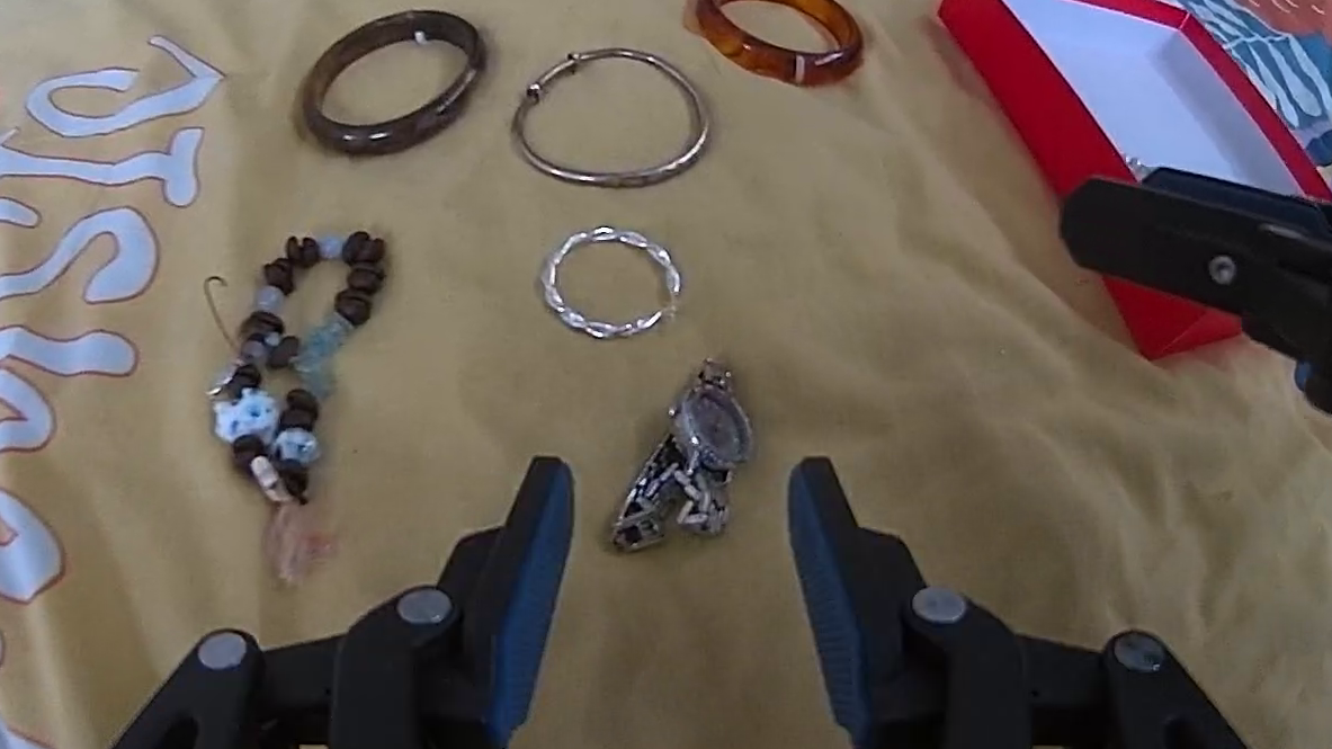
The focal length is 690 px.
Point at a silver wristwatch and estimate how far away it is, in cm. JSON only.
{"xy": [681, 483], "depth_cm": 16.0}
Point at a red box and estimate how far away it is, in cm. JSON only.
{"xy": [1100, 72], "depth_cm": 31.8}
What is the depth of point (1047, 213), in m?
0.24
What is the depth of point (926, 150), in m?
0.25
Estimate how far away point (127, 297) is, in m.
0.16
